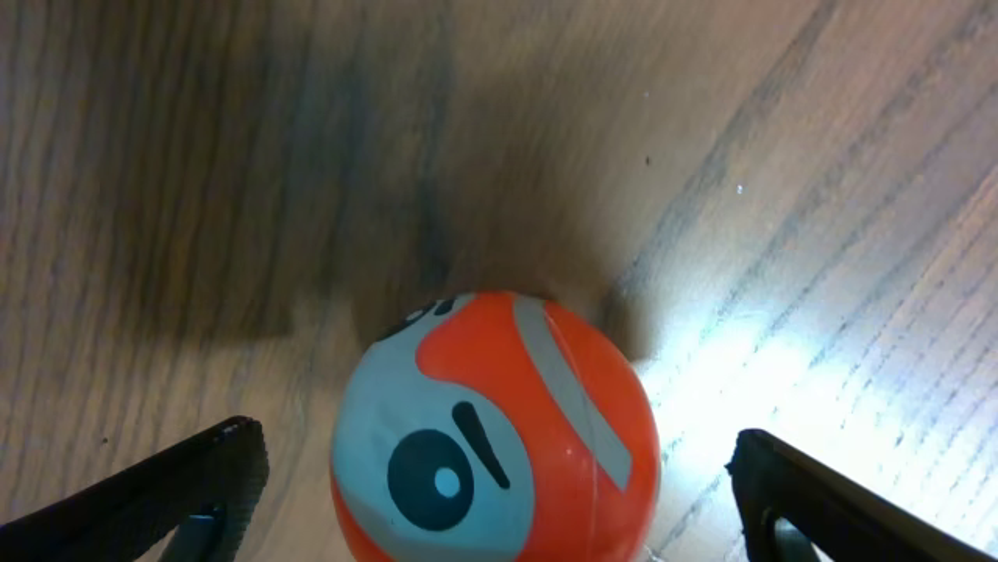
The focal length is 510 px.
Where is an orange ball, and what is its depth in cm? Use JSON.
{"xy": [493, 459], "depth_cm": 6.8}
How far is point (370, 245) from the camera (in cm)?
11.6
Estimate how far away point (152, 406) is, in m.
0.128
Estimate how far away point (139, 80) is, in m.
0.109
